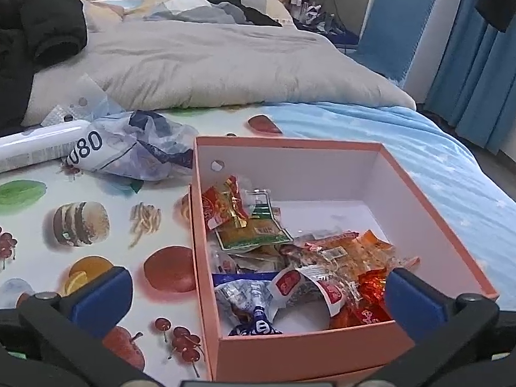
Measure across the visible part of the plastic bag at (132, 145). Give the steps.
Real size: about 10.8 cm
Edge pixels: (127, 177), (139, 111)
Apparent size = sqrt((139 - 127)^2 + (177 - 111)^2) = 67 px
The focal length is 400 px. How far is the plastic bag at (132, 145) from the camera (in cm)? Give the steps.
Depth = focal length * real size / apparent size = 400 * 10.8 / 67 = 64.5 cm
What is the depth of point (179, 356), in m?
0.403
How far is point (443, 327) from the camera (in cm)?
7.8
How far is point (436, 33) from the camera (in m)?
2.199
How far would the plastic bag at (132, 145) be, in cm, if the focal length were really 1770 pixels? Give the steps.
Depth = focal length * real size / apparent size = 1770 * 10.8 / 67 = 285.3 cm
